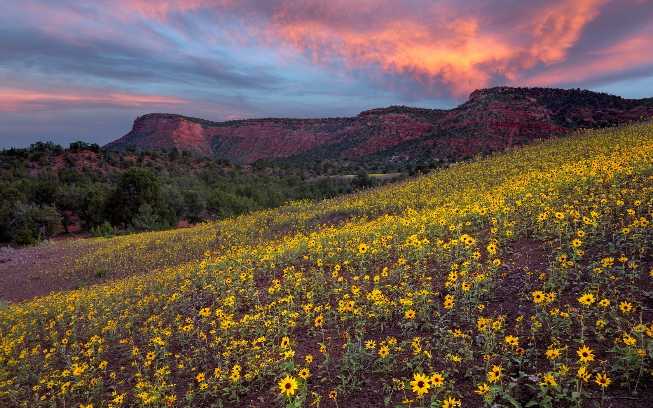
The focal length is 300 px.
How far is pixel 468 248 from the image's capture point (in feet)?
18.7

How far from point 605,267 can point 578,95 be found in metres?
67.7

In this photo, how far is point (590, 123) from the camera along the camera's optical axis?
4644 centimetres

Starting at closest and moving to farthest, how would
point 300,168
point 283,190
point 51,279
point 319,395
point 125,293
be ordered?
point 319,395, point 125,293, point 51,279, point 283,190, point 300,168

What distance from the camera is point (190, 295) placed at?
7449 millimetres

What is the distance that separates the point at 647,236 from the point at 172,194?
120 ft

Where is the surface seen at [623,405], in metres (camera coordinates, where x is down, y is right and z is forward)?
(1.51, 2.23, 2.28)

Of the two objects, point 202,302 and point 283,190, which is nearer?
point 202,302

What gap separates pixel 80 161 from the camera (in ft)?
154

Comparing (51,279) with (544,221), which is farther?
(51,279)

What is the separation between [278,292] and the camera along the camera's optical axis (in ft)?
19.7

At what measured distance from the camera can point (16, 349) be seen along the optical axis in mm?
6133

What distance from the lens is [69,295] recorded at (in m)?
8.81

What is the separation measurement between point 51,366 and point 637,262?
9188mm

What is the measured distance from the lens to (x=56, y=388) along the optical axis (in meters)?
4.74

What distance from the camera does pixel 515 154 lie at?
18.0 m

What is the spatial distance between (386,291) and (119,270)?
13.2 metres

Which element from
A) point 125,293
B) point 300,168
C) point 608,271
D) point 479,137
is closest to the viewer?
point 608,271

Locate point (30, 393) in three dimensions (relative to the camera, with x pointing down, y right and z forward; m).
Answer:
(2.97, -4.62, 4.74)

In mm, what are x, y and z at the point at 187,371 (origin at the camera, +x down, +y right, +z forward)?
(2426, -2010, 4387)

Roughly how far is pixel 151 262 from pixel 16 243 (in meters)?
23.8

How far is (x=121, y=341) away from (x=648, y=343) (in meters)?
6.69
